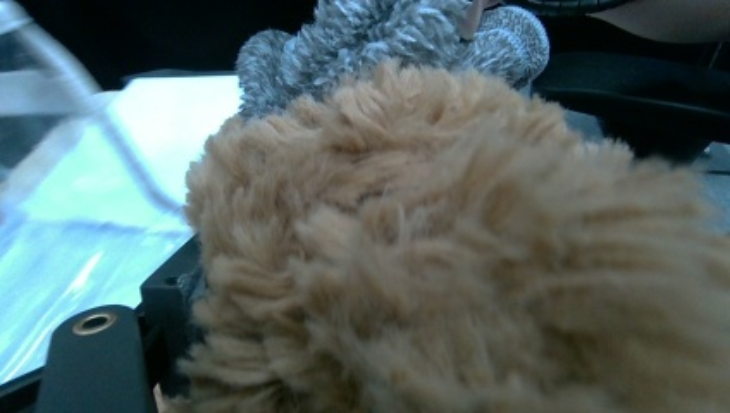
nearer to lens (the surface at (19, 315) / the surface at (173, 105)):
the surface at (19, 315)
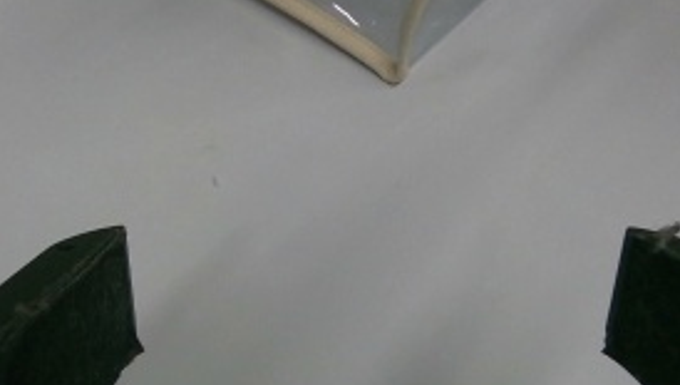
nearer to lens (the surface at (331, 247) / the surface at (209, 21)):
the surface at (331, 247)
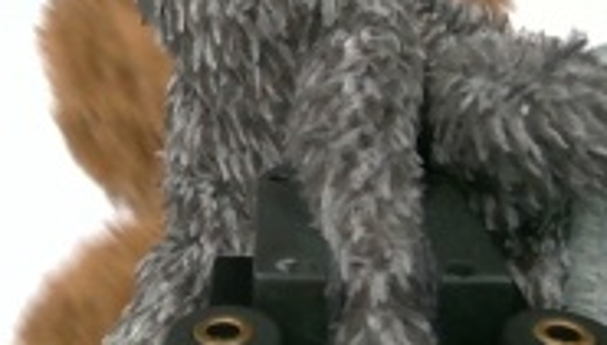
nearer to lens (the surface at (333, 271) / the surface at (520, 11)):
the surface at (333, 271)
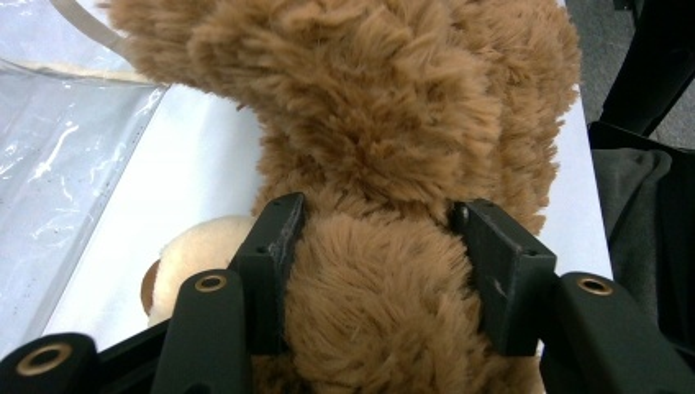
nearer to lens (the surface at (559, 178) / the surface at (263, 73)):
the surface at (263, 73)
